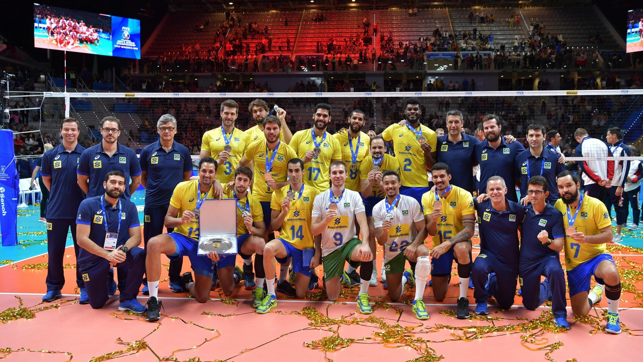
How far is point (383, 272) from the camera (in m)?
7.12
